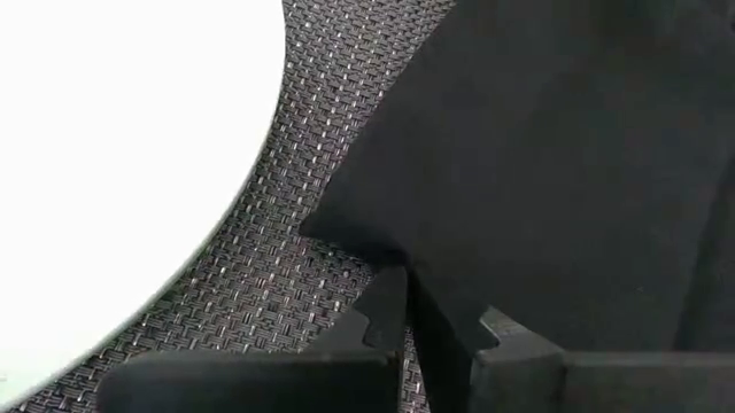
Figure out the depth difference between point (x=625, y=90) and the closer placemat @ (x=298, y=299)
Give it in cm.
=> 4.3cm
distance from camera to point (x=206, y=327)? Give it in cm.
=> 10.7cm
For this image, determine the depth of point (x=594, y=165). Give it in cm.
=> 14.2cm
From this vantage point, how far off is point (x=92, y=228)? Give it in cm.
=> 9.5cm
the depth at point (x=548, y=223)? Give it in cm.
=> 13.0cm
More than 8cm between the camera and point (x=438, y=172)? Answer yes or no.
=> yes
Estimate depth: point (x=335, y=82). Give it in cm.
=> 14.2cm
